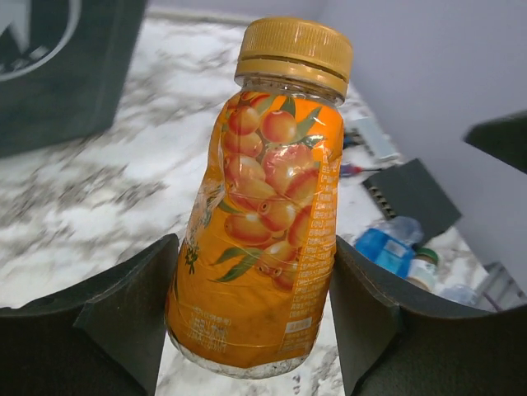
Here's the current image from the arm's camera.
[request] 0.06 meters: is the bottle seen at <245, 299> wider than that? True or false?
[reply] False
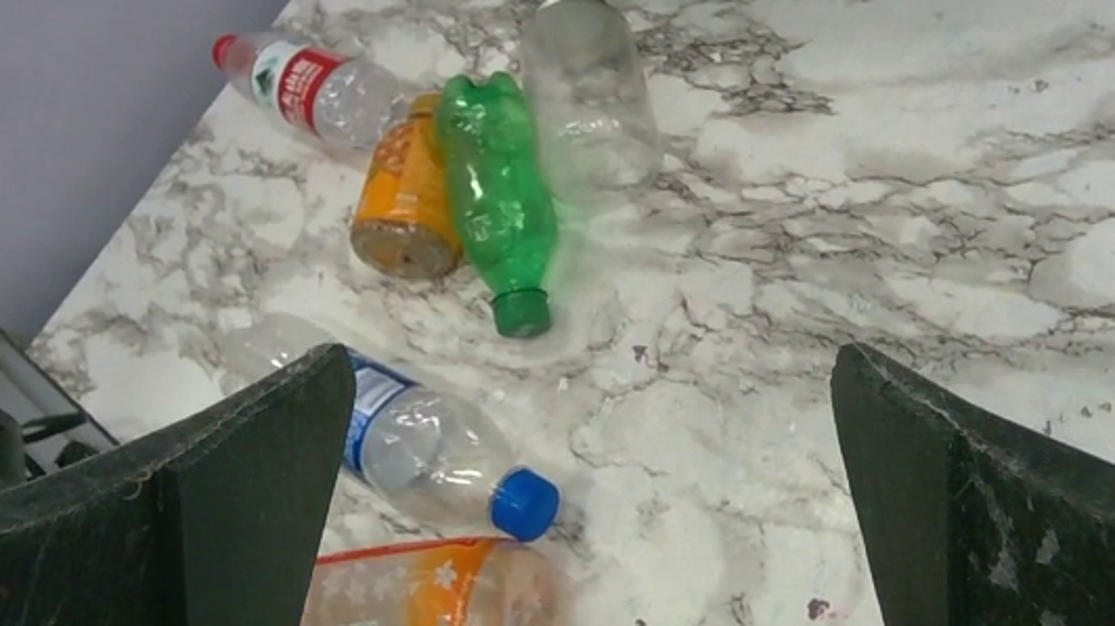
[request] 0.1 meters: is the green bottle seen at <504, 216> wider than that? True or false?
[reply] False
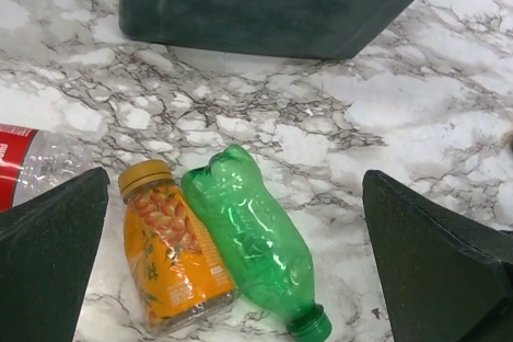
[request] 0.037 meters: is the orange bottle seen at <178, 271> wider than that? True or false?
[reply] True
